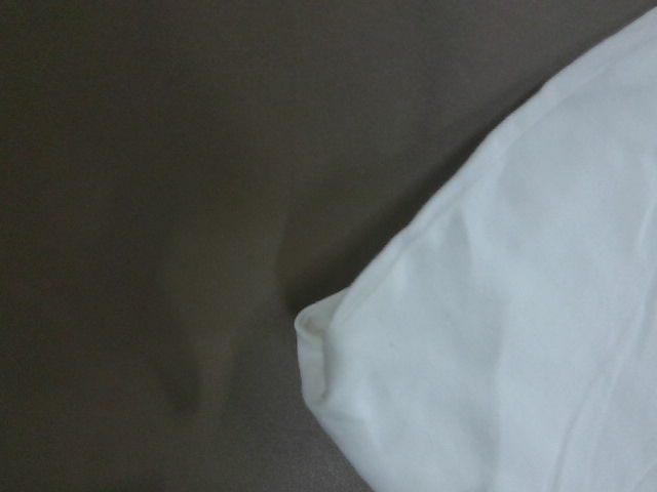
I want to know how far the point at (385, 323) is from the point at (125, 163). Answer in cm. 9.2 centimeters
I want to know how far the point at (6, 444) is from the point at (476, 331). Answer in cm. 15.8 centimeters
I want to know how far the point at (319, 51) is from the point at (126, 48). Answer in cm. 5.6 centimeters
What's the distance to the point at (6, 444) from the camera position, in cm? 15.4 centimeters
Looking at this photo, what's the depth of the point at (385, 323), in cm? 14.2 centimeters
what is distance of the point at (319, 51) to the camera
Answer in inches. 5.7 inches
